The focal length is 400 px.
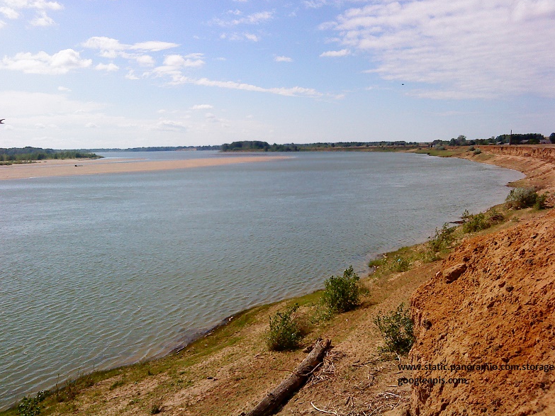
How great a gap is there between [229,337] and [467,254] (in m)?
9.33

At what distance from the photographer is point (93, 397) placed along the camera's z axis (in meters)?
10.6

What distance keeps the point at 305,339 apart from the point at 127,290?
10.7 metres

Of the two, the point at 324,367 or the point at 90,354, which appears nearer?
the point at 324,367

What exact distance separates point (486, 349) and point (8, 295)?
66.1 ft

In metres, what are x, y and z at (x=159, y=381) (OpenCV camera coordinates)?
(-3.25, 4.80, 11.02)

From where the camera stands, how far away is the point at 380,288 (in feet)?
50.0

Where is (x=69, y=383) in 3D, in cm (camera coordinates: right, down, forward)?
(-598, 504, 1148)

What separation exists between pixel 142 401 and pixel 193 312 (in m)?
6.36

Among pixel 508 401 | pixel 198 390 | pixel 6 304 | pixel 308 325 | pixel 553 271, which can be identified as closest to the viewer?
pixel 508 401

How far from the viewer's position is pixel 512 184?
165ft

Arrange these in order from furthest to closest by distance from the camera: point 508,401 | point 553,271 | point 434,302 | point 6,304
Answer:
point 6,304 → point 434,302 → point 553,271 → point 508,401

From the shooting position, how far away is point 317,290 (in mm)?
18188

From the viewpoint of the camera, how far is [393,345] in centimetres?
871

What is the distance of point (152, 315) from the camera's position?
52.7ft

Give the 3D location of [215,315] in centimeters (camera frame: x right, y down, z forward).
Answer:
(-251, 435, 1610)

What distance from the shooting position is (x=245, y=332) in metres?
14.1

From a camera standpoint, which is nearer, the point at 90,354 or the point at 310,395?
the point at 310,395

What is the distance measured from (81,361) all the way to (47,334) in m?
2.62

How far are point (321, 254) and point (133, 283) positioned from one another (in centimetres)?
1056

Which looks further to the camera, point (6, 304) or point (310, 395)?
point (6, 304)

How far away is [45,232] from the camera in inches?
1249

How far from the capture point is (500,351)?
4.63m
